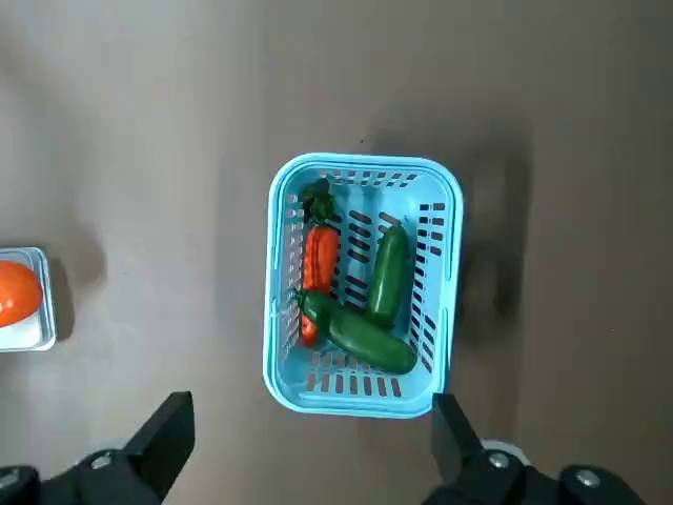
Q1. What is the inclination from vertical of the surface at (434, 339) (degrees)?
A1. Roughly 5°.

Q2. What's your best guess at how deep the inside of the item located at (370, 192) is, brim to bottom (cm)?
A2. Roughly 15.9 cm.

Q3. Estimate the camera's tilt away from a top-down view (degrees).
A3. Roughly 6°.

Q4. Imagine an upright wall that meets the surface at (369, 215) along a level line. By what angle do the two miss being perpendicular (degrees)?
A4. Roughly 1°.

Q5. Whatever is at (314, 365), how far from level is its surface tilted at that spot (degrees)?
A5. Roughly 86°.

